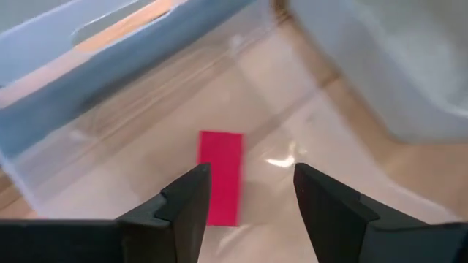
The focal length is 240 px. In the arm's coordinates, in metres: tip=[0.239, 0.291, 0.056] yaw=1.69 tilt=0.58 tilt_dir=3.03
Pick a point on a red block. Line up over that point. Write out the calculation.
Red block: at (221, 185)
Going straight down, the gripper lands at: (240, 177)
Offset right in the picture: about -0.013 m
Offset up in the picture: about -0.005 m
Picture right, in the arm's axes = (cos(yaw), sin(yaw)) = (cos(1.69), sin(1.69)) = (-0.119, 0.993)
Picture up, in the arm's axes = (-sin(yaw), cos(yaw)) = (-0.993, -0.119)
Move = offset right * picture right + offset up * picture up = -0.013 * (-0.119, 0.993) + (-0.005) * (-0.993, -0.119) = (0.007, -0.012) m
New position = tip + move = (0.239, 0.291) + (0.007, -0.012) = (0.246, 0.279) m
Distance to move = sqrt(0.007^2 + (-0.012)^2) = 0.014 m
Already lined up (within 0.02 m)? 0.014 < 0.02, so yes
